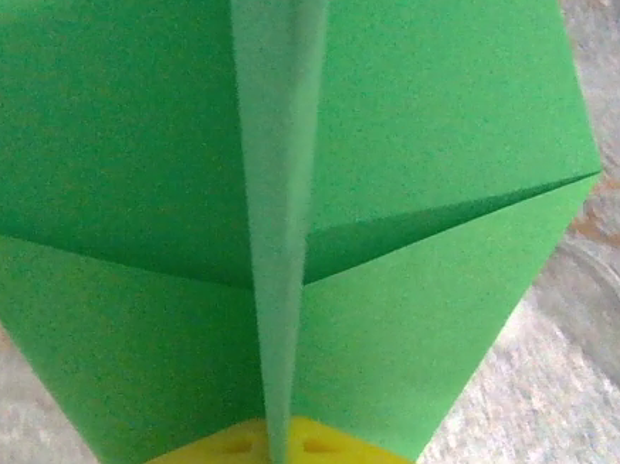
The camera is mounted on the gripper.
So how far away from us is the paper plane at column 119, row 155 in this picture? Roughly 0.08 metres.
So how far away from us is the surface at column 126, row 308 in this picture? Roughly 0.08 metres.
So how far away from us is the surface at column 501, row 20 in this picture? Roughly 0.08 metres.
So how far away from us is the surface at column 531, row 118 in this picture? Roughly 0.08 metres.
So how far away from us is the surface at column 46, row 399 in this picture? Roughly 0.12 metres.
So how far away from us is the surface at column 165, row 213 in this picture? Roughly 0.08 metres.
